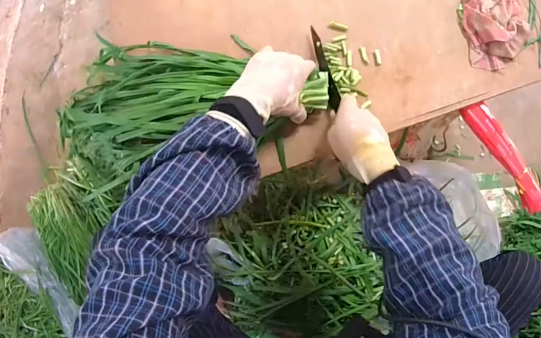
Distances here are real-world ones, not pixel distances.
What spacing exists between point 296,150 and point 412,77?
0.220 metres

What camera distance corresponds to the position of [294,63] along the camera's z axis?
0.440 meters

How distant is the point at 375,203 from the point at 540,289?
0.991 feet

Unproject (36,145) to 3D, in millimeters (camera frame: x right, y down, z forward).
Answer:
(-831, -76, 970)

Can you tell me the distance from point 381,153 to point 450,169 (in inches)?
12.87

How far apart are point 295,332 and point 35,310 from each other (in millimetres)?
768

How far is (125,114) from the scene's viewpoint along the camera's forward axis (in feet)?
1.577

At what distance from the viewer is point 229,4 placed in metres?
0.538

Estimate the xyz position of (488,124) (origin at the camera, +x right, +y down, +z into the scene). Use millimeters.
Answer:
(368, -76, 480)

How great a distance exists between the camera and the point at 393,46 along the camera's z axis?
1.640 feet

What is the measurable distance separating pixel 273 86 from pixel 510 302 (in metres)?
0.431

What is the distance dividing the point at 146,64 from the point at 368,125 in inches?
14.30

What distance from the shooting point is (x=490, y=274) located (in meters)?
0.391

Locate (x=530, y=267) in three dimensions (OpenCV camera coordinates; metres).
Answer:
(0.366, 0.145, 0.358)

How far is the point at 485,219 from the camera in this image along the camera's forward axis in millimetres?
572

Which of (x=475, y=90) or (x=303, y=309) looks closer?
(x=475, y=90)

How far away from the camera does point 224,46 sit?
0.528 meters

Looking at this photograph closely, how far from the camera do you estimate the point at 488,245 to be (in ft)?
1.855

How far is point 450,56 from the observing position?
0.487 m
